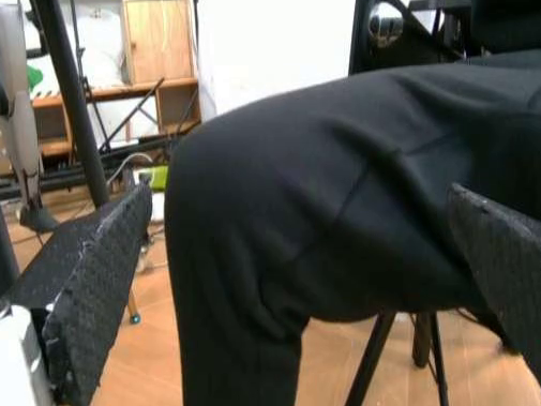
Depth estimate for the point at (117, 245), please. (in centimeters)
9 cm
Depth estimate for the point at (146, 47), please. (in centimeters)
208 cm
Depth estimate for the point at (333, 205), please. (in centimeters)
32 cm
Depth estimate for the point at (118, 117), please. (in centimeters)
217 cm
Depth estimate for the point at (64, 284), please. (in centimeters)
7 cm
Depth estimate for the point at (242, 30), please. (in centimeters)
144 cm
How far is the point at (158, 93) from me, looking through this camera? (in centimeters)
219 cm
